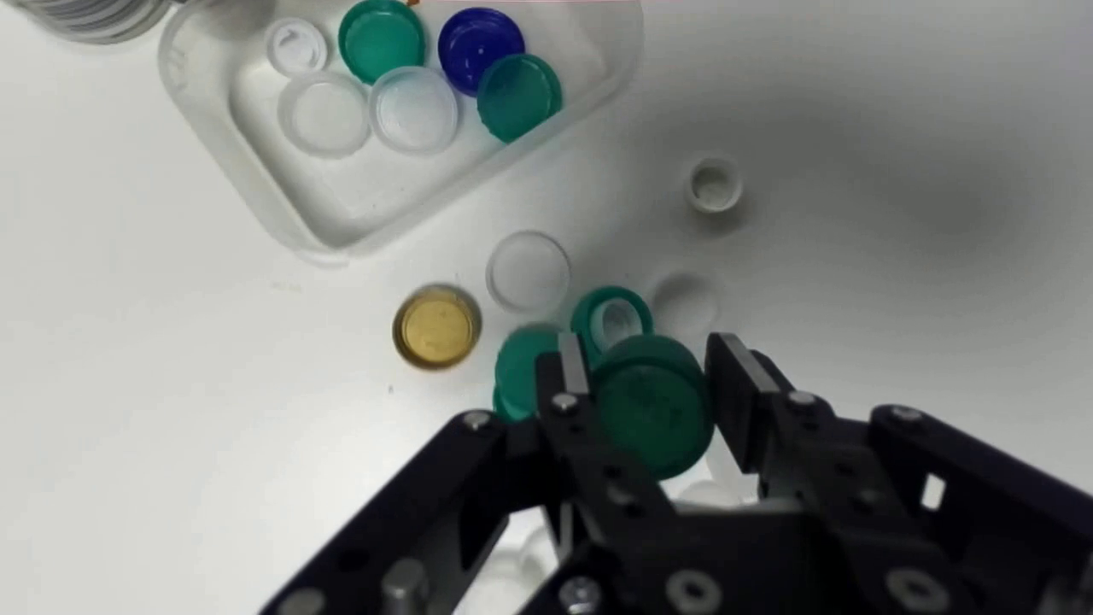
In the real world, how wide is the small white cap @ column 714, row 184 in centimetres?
2.8 centimeters.
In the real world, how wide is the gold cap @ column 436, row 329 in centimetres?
4.2 centimeters.
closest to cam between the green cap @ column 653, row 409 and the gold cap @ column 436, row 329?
The green cap.
